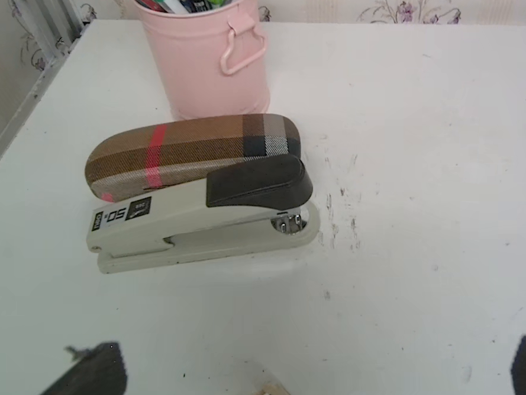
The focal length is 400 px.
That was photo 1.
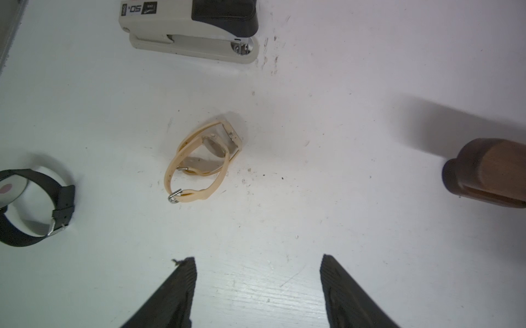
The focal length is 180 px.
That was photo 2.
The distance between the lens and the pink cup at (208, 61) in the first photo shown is 29.0 centimetres.
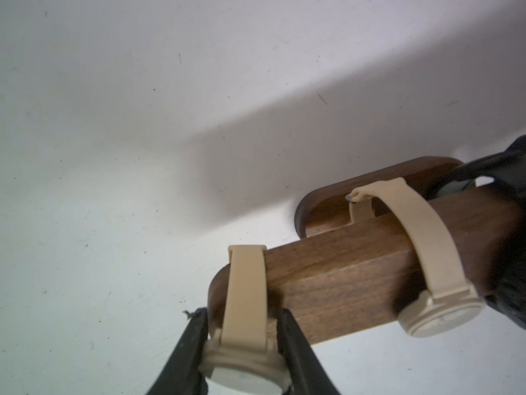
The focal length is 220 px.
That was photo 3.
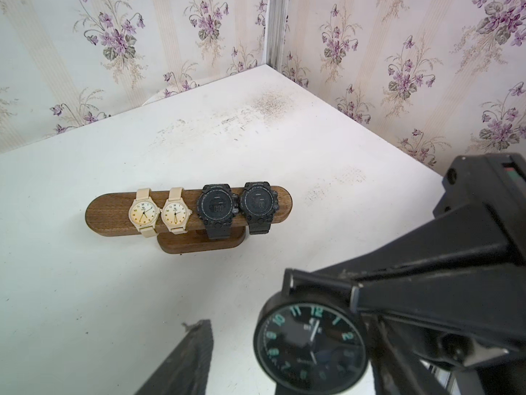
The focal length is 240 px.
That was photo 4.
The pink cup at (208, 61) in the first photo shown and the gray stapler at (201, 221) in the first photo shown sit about 10.9 centimetres from each other.
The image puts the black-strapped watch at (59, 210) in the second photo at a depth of 18.2 centimetres.
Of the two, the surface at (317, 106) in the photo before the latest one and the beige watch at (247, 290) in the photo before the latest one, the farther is the surface at (317, 106) in the photo before the latest one.
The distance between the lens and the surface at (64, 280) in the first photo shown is 29.9 centimetres.
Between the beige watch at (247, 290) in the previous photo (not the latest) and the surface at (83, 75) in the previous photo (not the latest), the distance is 17.6 centimetres.
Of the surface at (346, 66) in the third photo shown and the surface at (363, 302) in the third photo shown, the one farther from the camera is the surface at (346, 66) in the third photo shown.
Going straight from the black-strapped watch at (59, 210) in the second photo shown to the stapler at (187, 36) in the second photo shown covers 22.0 centimetres.
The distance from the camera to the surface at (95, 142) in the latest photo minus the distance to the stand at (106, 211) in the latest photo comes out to 19.1 centimetres.
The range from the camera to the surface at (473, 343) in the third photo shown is 22.1 centimetres.
